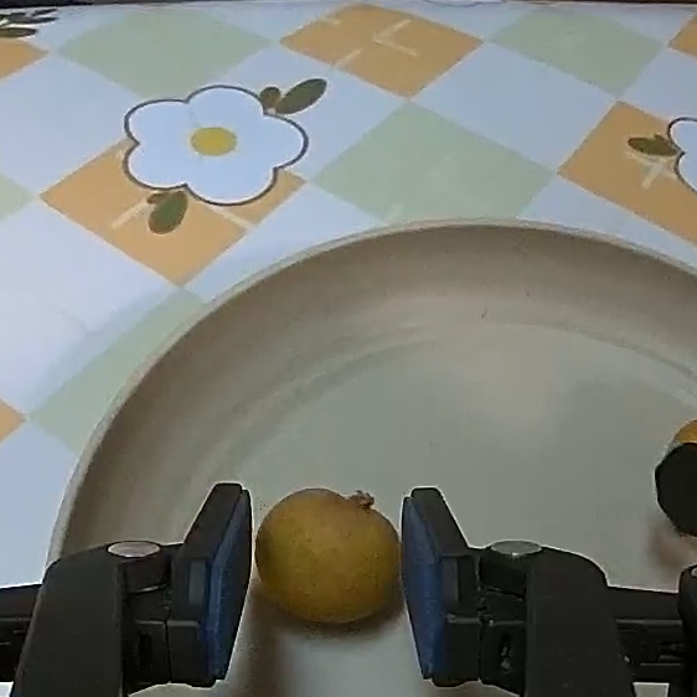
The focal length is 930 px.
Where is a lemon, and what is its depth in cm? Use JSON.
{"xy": [325, 550], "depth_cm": 16.9}
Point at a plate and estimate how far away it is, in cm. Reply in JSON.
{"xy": [525, 371], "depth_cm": 22.2}
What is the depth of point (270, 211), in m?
0.263
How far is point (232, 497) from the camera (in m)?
0.143
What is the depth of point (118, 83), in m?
0.297
